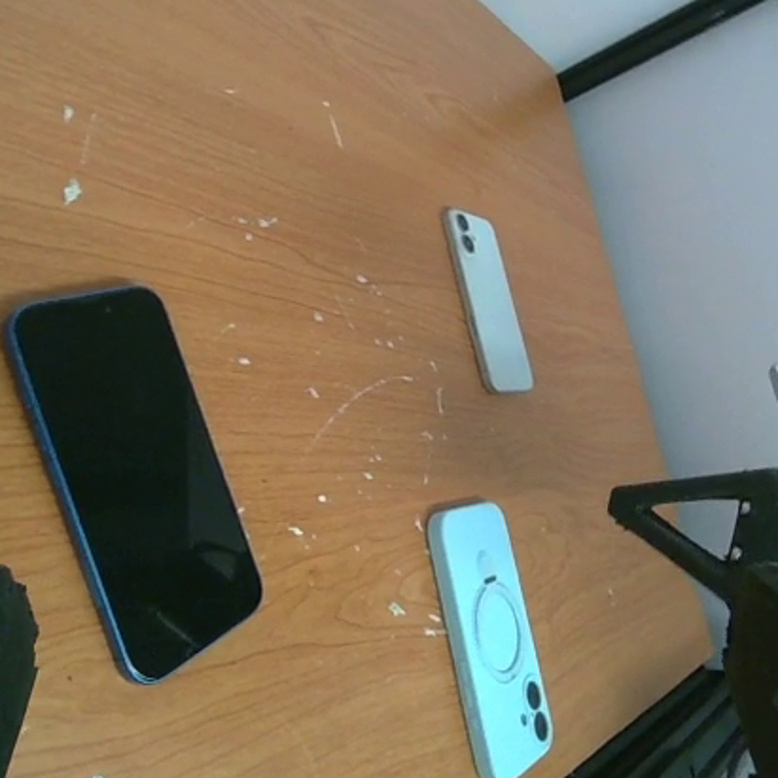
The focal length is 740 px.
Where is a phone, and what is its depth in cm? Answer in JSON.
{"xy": [103, 379], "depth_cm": 28.5}
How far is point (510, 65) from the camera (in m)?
0.81
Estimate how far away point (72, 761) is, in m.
0.24
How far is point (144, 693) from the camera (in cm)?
26.9
